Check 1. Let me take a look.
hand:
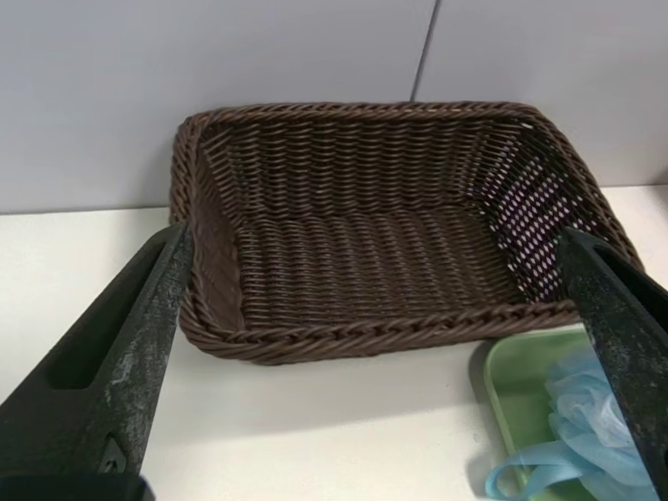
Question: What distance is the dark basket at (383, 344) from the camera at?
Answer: ~0.264 m.

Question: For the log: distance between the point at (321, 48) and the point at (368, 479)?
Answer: ~0.291 m.

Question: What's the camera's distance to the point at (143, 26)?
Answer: ~0.309 m.

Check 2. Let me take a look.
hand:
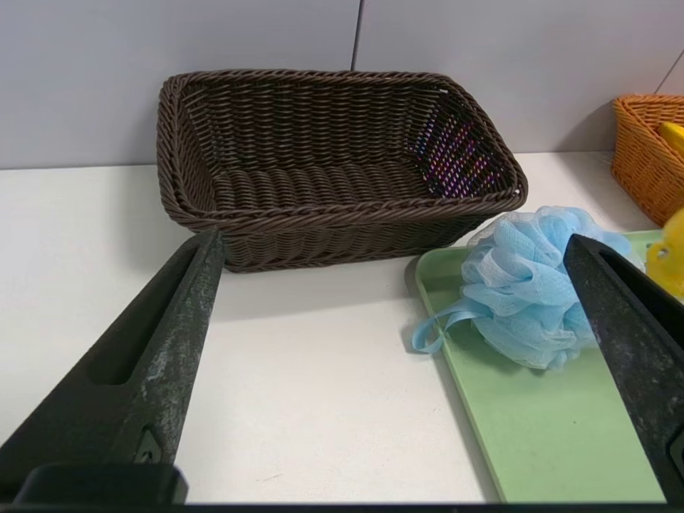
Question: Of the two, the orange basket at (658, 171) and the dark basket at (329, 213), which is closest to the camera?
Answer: The dark basket.

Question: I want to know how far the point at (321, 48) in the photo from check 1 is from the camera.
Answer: ~0.341 m.

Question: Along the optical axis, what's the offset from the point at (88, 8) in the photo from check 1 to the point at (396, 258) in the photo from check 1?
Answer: ~0.118 m.

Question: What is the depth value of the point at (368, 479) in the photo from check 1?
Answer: ~0.314 m.

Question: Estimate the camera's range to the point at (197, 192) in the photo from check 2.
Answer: ~0.392 m.

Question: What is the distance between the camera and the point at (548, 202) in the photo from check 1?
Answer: ~0.386 m.

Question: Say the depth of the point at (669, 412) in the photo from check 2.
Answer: ~0.081 m.

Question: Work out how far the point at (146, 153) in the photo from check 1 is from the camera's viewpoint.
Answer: ~0.387 m.

